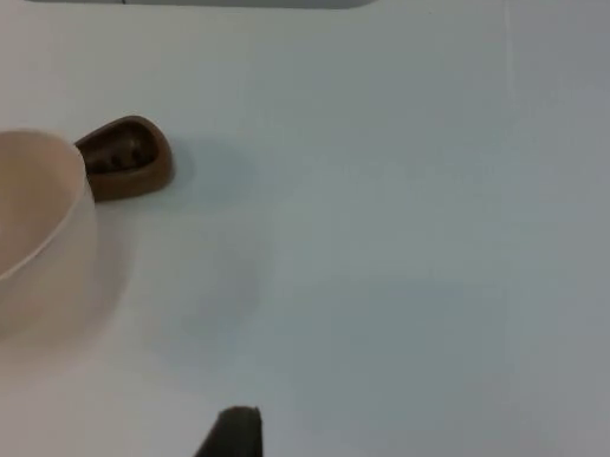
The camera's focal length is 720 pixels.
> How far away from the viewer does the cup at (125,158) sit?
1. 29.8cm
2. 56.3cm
2
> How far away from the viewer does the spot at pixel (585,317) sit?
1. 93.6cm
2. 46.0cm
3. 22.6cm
2
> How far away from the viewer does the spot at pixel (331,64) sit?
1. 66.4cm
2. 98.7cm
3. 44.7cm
1
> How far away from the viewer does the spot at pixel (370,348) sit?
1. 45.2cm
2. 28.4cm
1
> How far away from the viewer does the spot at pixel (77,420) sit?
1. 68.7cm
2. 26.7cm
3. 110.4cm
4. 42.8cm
4
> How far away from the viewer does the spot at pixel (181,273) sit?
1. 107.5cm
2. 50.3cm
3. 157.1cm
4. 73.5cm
2
